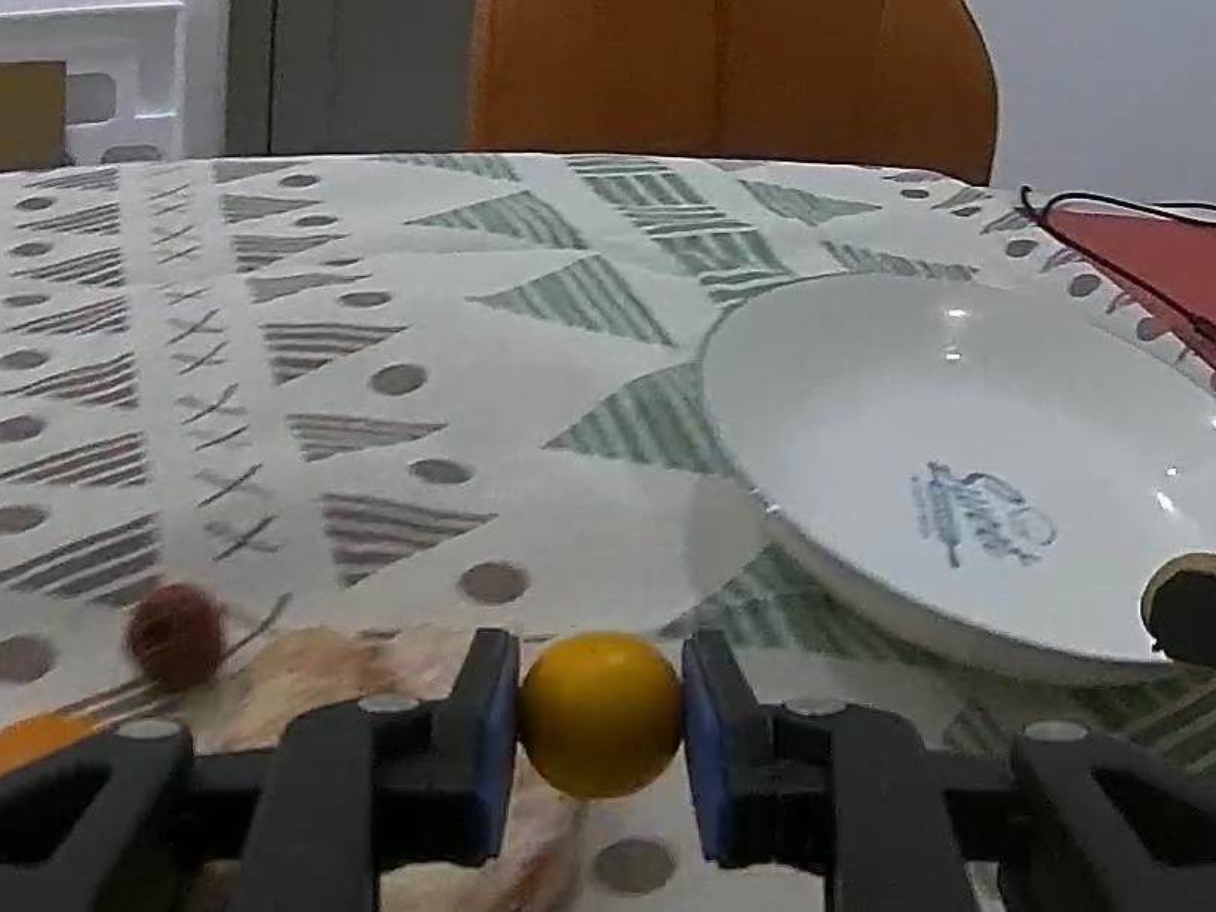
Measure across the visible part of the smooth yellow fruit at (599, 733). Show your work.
Real size ≈ 2.1 cm
Edge pixels: (599, 632), (599, 800)
Apparent size = 800 − 632 = 168 px
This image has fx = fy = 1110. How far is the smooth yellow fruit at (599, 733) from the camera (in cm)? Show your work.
Depth = focal length × real size ÷ apparent size = 1110 × 2.1 ÷ 168 = 13.9 cm
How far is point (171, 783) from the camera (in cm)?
8.4
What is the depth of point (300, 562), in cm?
28.2
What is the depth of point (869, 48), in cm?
88.3
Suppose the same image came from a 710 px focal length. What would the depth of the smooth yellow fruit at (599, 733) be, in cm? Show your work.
Depth = focal length × real size ÷ apparent size = 710 × 2.1 ÷ 168 = 8.9 cm
